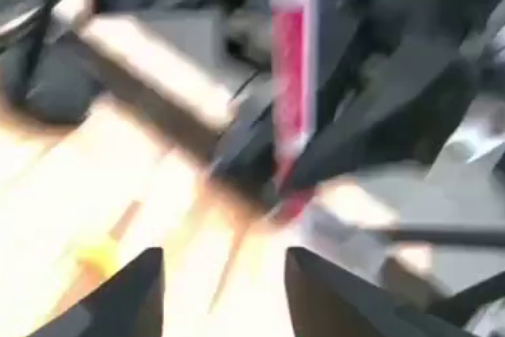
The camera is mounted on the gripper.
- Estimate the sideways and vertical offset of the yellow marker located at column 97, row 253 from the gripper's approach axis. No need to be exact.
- Left: 0.11 m and down: 0.15 m.
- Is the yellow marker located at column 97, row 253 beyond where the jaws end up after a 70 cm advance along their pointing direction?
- No.
